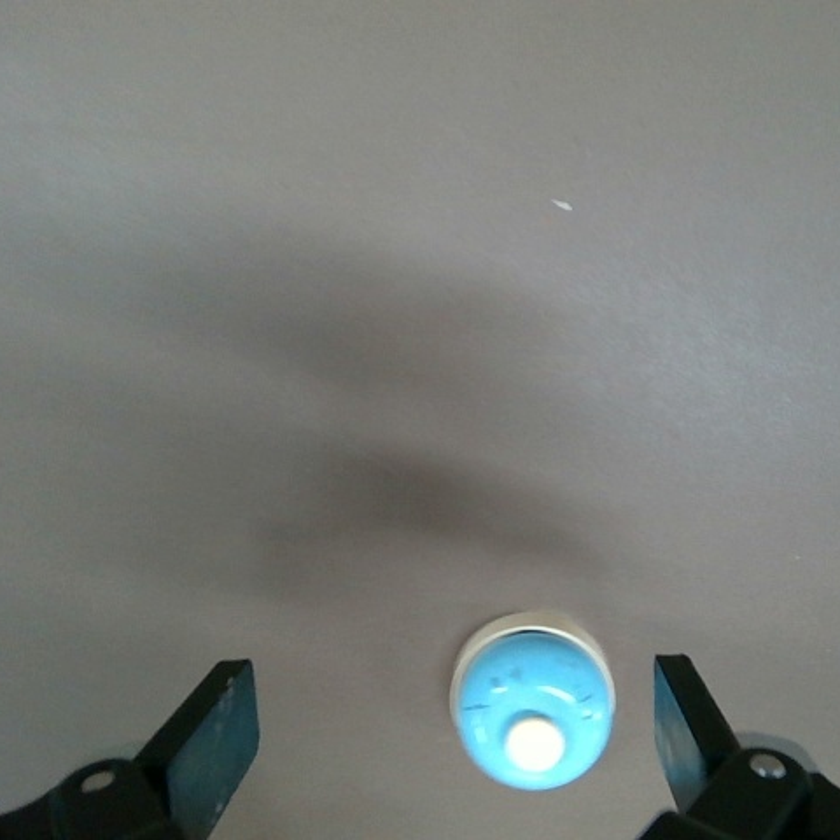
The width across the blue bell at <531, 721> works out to 6 cm.
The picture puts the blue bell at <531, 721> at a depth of 24 cm.
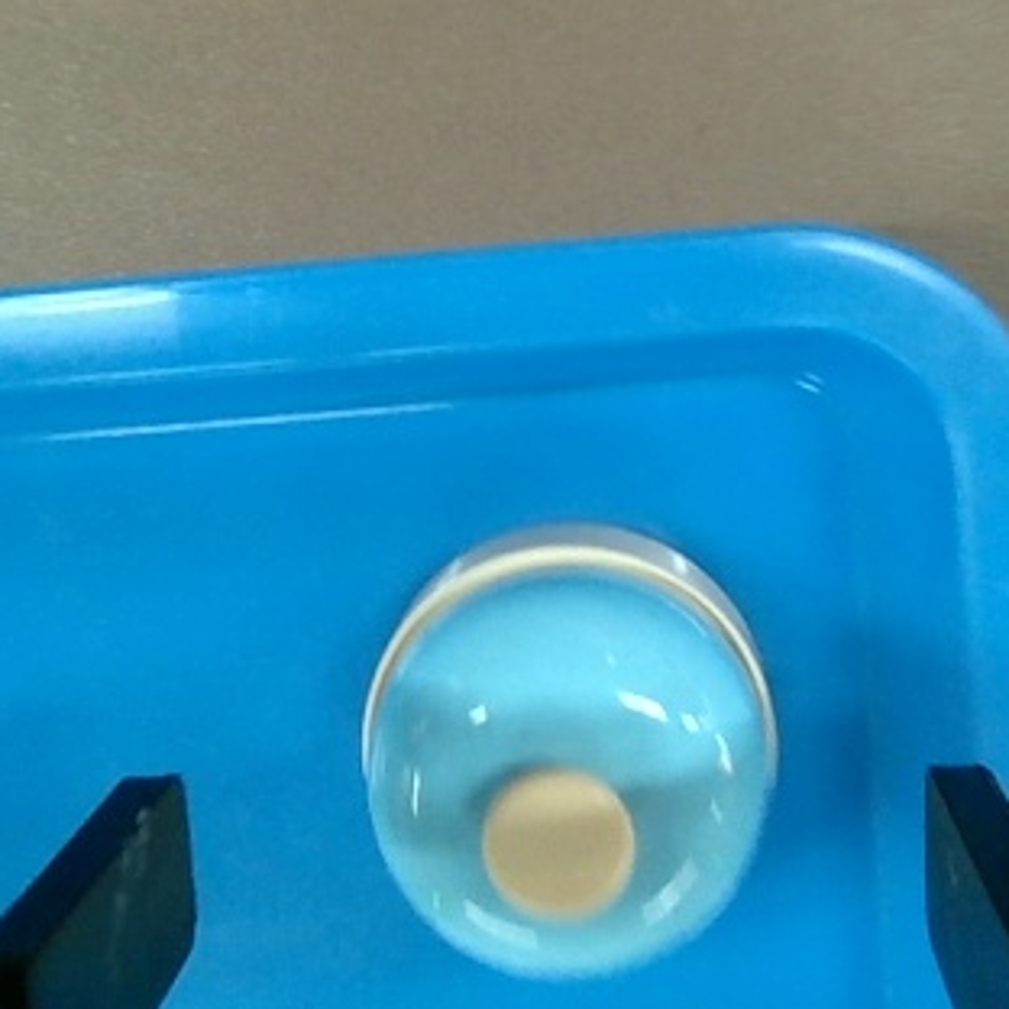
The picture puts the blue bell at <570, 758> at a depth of 16 cm.
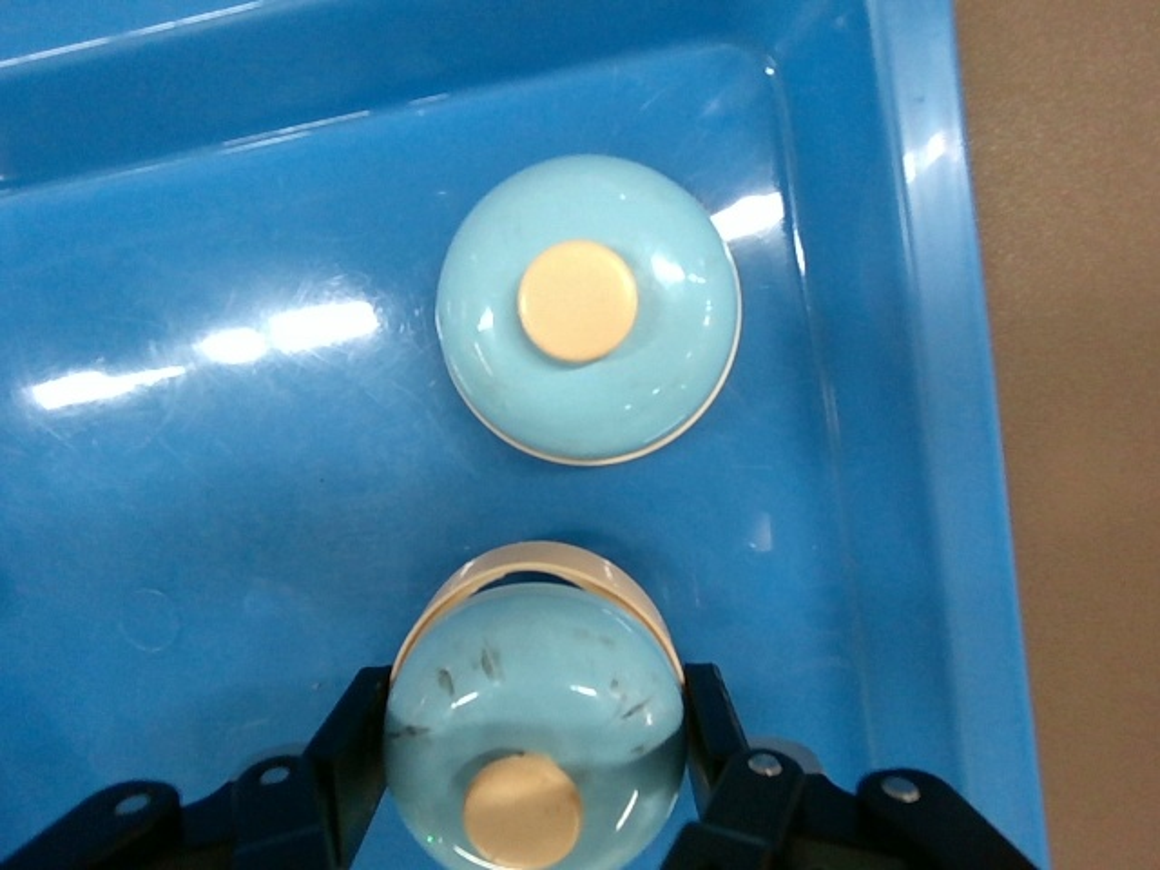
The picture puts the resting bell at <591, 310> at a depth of 12 cm.
